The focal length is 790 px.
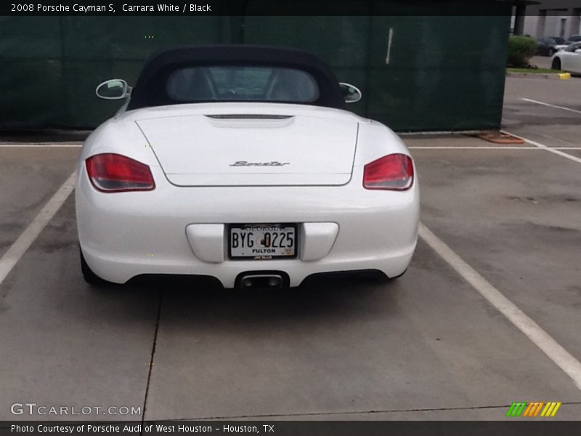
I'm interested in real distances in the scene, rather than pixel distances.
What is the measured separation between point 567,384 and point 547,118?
11.1 metres

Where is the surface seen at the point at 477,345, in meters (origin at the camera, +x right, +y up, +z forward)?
(0.93, -0.63, 3.91)

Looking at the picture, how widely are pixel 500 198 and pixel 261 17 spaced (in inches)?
178

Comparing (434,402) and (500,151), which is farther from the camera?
(500,151)

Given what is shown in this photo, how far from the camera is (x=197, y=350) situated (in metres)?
3.79

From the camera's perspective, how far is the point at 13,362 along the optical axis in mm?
3598

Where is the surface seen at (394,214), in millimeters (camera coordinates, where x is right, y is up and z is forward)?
(511, 20, 3861)

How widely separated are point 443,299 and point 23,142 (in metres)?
6.99

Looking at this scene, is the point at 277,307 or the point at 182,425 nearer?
the point at 182,425

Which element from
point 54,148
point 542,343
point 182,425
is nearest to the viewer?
point 182,425

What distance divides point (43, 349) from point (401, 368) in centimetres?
170

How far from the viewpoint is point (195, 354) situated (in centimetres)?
374

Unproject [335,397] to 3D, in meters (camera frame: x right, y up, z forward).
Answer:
(0.19, -0.76, 3.35)

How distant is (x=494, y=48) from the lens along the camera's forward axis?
35.7 feet

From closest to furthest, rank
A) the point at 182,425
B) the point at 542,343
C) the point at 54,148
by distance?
the point at 182,425 < the point at 542,343 < the point at 54,148

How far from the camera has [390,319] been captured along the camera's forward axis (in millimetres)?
4254

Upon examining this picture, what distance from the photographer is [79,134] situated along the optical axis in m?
10.6

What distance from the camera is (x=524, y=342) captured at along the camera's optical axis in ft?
13.0

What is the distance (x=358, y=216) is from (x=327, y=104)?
4.85ft

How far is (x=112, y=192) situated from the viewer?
3768mm

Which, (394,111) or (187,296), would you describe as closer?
(187,296)

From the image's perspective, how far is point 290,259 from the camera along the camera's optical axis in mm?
3744

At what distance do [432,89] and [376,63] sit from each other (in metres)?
0.88
